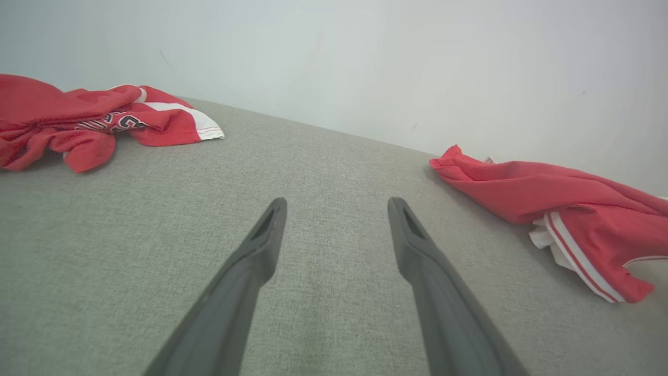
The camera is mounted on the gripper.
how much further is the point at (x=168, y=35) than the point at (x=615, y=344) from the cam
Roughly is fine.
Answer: 29 cm.
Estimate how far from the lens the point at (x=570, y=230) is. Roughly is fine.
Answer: 27 cm.
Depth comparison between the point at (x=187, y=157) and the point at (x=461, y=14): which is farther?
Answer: The point at (x=461, y=14).
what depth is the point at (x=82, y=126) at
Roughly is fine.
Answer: 24 cm.
